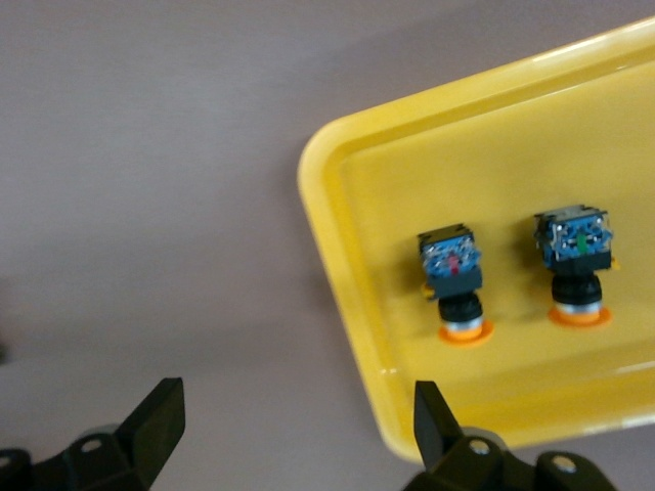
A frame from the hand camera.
<question>Along the gripper's pointing direction, how far is the fingertip plane from the yellow tray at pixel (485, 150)? Reply in plain English.</question>
<answer>106 millimeters more.</answer>
<question>which direction should the robot hand go, and how much, to face the yellow tray straight on
Reply in plain English.</question>
<answer>About 113 millimeters to the right and 111 millimeters up.</answer>
